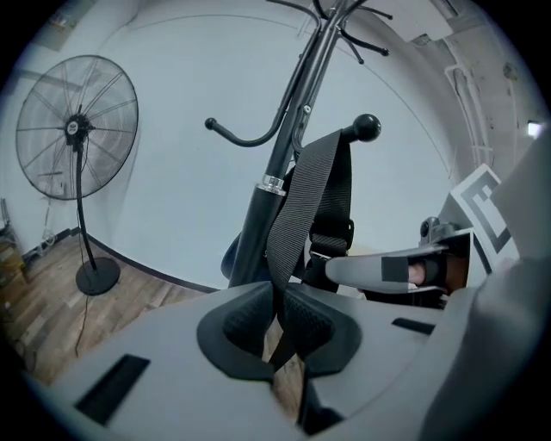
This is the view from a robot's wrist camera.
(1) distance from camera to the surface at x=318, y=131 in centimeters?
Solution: 68.7
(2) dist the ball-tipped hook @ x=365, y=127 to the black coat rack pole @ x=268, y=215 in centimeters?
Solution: 15.3
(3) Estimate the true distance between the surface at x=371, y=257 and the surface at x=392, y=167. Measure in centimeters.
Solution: 126.4
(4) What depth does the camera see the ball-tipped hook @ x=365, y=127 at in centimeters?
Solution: 7.3
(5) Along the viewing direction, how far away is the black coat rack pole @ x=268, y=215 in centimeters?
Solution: 18.9
